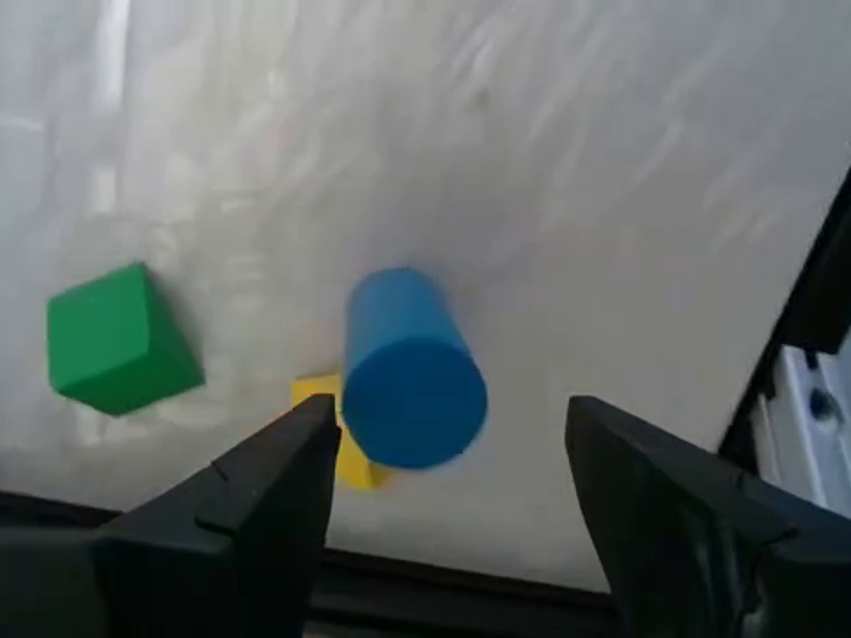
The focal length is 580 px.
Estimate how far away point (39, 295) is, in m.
0.16
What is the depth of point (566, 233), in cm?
16.5
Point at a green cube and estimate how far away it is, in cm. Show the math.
Location: (123, 339)
Edge pixels: (88, 282), (139, 409)
Span in the image = √((139 − 88)² + (409 − 282)²) = 137 px
Real span ≈ 3.8 cm
Distance from the camera = focal length × real span / span in the image = 580 × 3.8 / 137 = 16.1 cm
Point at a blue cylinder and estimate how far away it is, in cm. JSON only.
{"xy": [410, 369], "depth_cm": 11.2}
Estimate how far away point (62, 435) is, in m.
0.18
